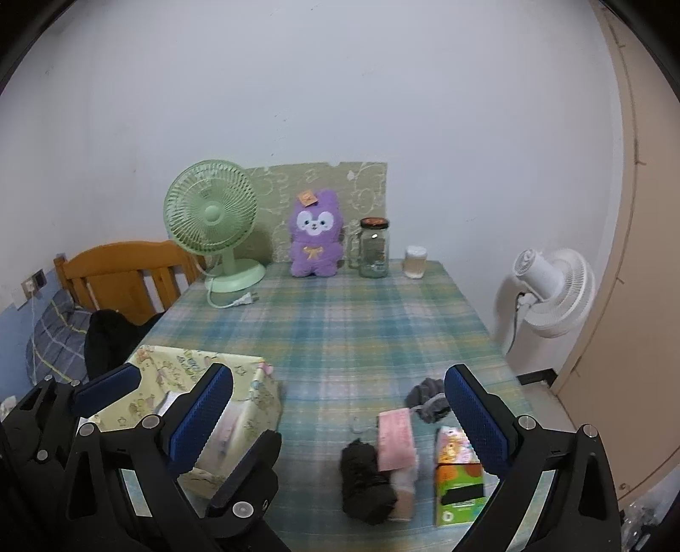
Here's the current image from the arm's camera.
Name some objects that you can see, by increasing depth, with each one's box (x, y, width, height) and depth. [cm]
green orange box: [435, 463, 52, 64]; 19.6 cm
pink tissue pack: [378, 408, 38, 63]; 23.9 cm
gray cloth: [405, 377, 45, 46]; 29.0 cm
green desk fan: [164, 160, 101, 133]; 46.2 cm
purple plush toy: [289, 189, 54, 88]; 62.2 cm
white plastic cup: [402, 245, 25, 34]; 62.5 cm
glass jar: [349, 217, 40, 61]; 62.7 cm

